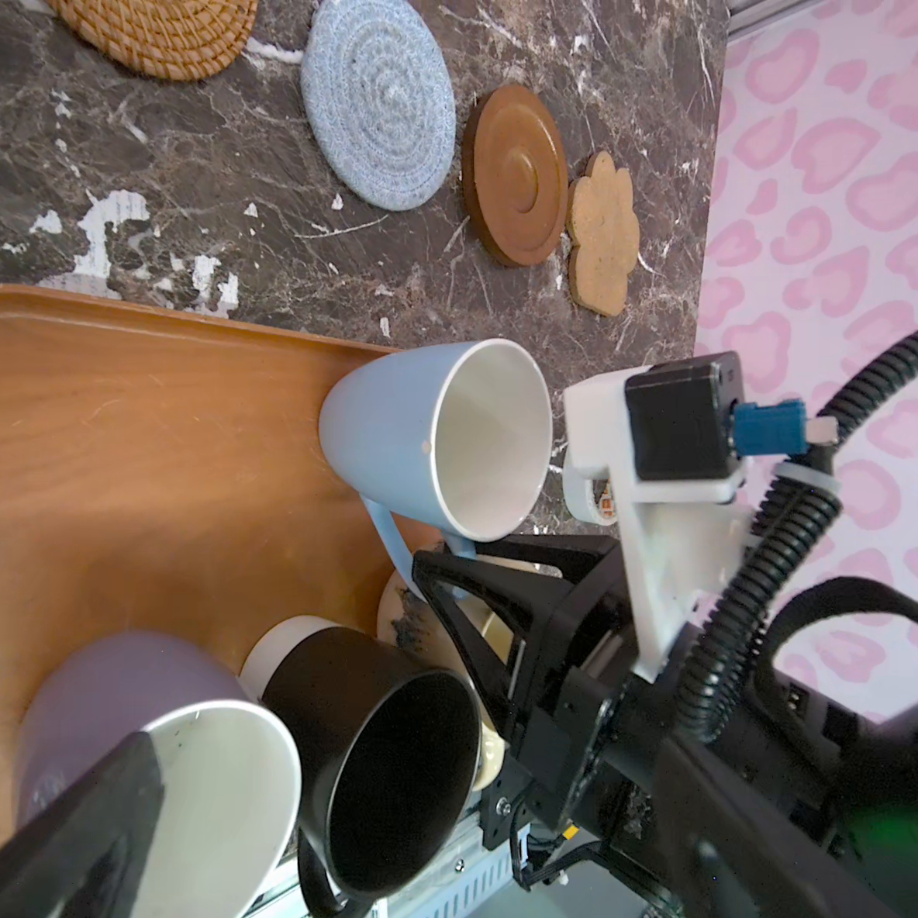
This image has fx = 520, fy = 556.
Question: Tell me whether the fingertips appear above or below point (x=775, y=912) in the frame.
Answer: above

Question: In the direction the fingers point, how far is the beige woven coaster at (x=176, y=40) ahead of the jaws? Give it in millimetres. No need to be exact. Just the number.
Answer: 214

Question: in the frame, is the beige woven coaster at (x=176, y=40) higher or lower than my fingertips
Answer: higher

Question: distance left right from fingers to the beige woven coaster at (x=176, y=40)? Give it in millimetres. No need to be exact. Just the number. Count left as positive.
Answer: 93

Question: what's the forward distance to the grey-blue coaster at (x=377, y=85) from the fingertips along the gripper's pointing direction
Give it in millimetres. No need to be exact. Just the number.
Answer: 284

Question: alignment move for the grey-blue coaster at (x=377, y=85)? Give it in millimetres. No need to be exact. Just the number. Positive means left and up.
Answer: (9, 134)

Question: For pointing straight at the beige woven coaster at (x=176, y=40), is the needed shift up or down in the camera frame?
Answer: up

